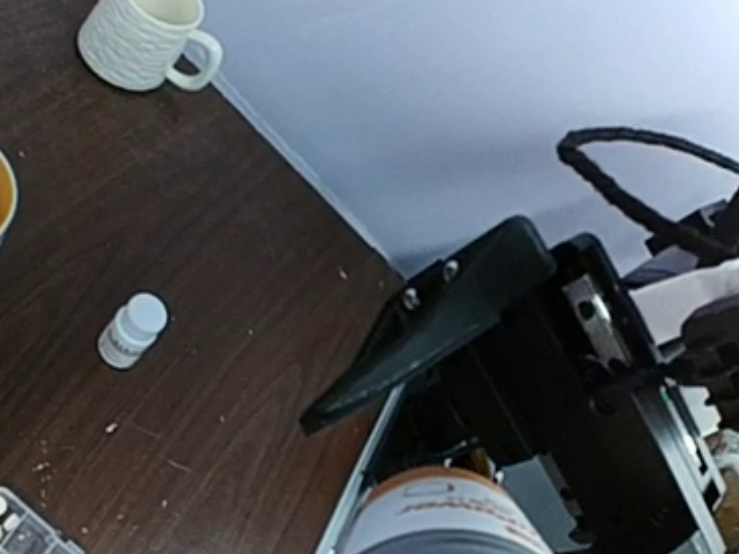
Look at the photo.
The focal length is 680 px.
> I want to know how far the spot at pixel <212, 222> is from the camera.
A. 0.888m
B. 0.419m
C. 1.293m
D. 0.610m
D. 0.610m
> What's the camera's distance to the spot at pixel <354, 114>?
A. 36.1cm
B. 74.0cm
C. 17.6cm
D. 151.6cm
B. 74.0cm
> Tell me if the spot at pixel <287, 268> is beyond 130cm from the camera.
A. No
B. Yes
A. No
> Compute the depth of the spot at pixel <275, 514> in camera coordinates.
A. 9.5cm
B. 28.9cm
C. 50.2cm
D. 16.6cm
C. 50.2cm
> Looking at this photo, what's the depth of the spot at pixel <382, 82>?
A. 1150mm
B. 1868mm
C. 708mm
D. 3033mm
C. 708mm
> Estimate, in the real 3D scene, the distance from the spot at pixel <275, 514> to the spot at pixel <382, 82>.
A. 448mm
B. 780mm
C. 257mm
A. 448mm
